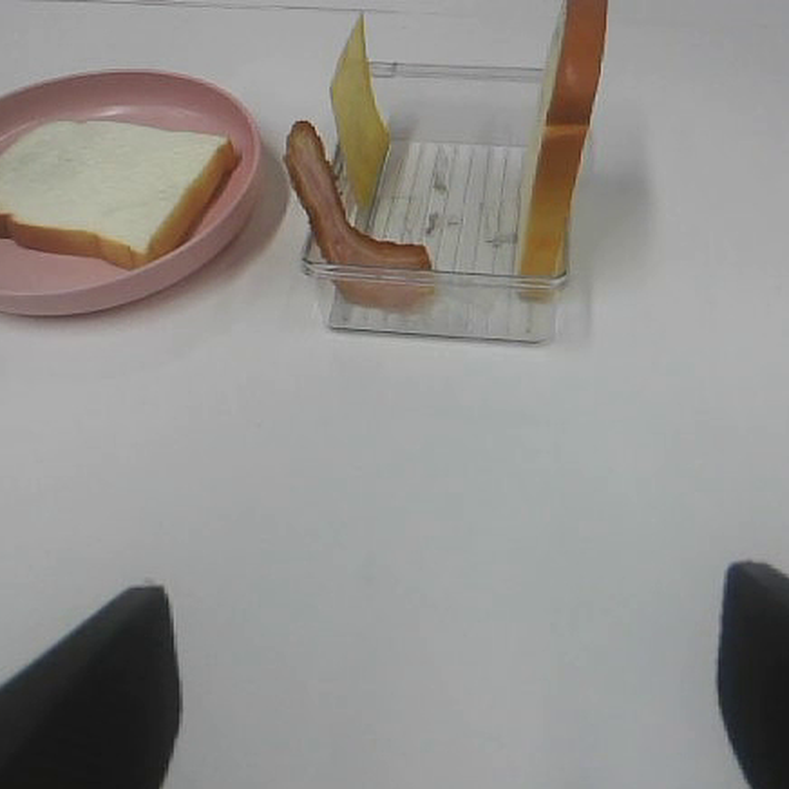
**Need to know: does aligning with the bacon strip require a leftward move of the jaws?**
Yes.

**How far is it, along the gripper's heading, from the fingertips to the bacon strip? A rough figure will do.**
36 cm.

